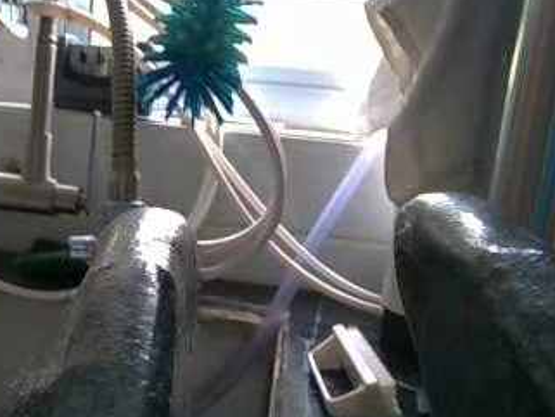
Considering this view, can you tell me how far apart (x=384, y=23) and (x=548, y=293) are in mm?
385

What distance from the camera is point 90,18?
483 mm

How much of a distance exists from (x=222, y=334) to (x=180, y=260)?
42.9cm

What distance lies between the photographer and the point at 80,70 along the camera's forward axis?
54.9cm

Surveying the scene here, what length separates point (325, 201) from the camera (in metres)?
0.525

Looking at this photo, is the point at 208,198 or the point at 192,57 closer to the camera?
the point at 192,57

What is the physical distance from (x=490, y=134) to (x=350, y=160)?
18.8cm

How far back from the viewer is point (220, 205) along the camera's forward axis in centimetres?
54.0

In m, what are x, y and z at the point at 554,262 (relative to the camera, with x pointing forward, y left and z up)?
(0.074, -0.028, -0.005)

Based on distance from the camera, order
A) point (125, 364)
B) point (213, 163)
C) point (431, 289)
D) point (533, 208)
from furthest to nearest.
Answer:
point (213, 163), point (533, 208), point (431, 289), point (125, 364)

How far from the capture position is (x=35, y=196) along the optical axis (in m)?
0.509

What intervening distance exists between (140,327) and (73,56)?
0.528m

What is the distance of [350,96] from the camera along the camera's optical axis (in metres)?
0.605

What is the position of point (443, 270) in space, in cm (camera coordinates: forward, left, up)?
(8.4, -1.9, -0.7)

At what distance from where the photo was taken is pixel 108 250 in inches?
3.13

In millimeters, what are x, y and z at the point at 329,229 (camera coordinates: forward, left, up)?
(507, -35, -15)

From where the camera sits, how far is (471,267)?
3.04 inches

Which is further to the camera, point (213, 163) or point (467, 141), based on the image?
point (213, 163)

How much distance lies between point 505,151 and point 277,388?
165 mm

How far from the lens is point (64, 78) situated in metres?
0.543

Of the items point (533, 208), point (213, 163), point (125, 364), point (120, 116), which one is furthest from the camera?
point (213, 163)

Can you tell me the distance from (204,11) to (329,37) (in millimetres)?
254

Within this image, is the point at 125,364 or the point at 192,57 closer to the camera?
the point at 125,364
